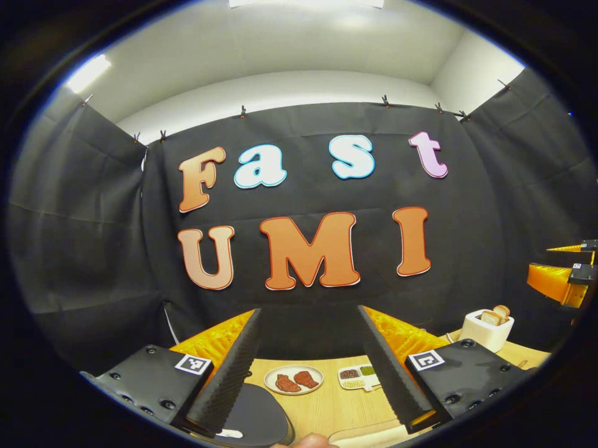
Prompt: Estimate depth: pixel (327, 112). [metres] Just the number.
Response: 0.851

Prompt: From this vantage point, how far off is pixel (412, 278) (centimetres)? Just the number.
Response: 70.1

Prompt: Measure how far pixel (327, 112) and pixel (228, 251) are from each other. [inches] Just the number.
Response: 34.8

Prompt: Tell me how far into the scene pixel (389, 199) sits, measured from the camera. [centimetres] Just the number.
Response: 75.5

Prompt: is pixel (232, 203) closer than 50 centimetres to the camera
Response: no

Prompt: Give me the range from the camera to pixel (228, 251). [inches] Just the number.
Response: 30.3

